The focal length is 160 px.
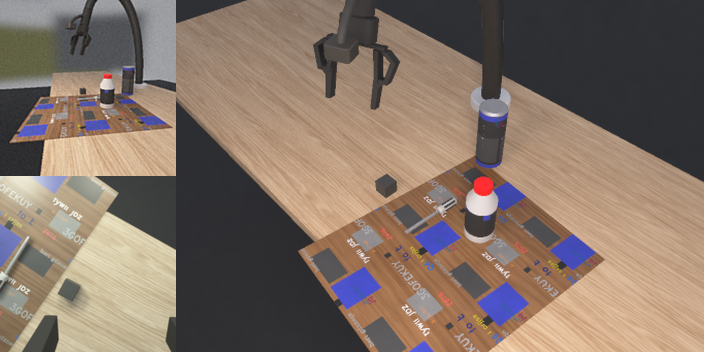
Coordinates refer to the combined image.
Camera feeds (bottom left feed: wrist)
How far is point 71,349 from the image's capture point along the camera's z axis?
29.1cm

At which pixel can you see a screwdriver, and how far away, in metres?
(5,275), 0.282 metres

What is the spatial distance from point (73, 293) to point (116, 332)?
0.110 meters

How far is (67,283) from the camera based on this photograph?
267 millimetres

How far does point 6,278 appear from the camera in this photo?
28.4cm

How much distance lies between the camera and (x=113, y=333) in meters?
0.291

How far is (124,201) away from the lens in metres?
1.209

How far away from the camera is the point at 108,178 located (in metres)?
1.216

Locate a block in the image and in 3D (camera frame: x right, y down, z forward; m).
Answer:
(69, 289), at (-0.030, 0.042, 0.266)

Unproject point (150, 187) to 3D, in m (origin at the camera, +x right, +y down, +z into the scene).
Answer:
(0.488, -0.589, 1.210)

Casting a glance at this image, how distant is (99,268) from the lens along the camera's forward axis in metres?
0.295

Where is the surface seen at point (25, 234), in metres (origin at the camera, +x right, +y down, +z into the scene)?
(-0.110, -0.052, 0.296)

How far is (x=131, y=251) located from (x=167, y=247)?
0.069 m

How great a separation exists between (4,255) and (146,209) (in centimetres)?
116.0

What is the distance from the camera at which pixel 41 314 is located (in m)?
0.293
